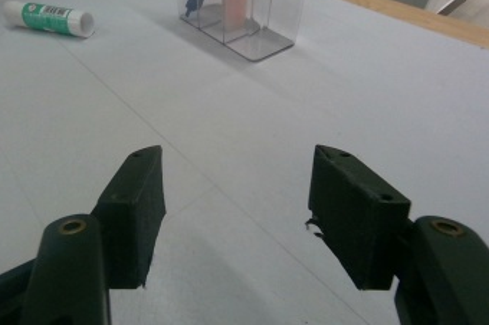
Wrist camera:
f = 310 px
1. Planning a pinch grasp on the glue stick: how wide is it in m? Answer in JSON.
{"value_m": 0.024}
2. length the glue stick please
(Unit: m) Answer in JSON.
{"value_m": 0.100}
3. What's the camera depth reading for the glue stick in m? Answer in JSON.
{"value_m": 0.312}
